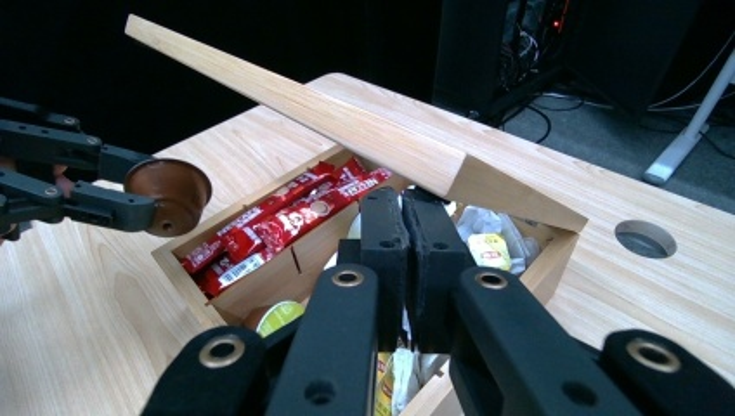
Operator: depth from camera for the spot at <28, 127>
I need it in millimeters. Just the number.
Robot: 220
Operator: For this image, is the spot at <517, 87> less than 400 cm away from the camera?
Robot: Yes
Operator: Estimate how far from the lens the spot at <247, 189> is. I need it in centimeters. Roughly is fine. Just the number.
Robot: 46
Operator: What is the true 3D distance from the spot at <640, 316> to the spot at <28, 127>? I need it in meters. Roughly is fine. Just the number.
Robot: 0.44
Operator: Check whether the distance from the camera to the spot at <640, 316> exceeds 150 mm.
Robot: Yes
